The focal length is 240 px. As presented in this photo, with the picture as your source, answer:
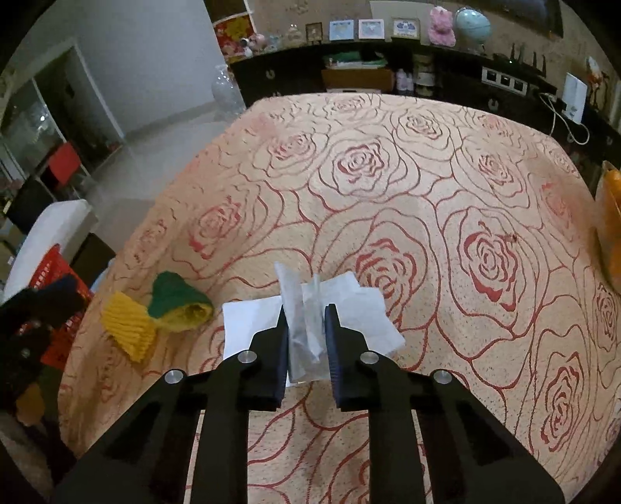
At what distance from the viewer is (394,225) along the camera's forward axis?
189 mm

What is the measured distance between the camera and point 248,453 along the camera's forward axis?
111 mm

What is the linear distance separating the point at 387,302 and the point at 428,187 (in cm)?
12.8

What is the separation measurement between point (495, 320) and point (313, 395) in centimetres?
13.5

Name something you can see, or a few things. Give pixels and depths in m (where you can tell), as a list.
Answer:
- net [128,330]
- white paper napkin [373,314]: 0.140 m

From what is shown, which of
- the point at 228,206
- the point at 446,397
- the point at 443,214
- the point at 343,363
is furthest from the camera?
the point at 228,206

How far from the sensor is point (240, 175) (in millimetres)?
275

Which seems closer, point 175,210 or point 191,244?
point 191,244

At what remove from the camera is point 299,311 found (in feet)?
0.401

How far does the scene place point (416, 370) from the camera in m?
0.125

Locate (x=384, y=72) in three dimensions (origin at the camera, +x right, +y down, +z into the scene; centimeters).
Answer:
(36.8, -88.9, 86.7)

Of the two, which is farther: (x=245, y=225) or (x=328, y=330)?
(x=245, y=225)

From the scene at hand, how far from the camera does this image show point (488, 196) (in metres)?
0.188

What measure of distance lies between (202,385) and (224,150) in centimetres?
34.6

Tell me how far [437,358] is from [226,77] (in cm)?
194.2

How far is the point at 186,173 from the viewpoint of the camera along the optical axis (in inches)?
12.46

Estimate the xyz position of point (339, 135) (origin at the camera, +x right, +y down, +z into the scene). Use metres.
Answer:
(0.040, -0.158, 0.287)

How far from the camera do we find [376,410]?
0.054 meters
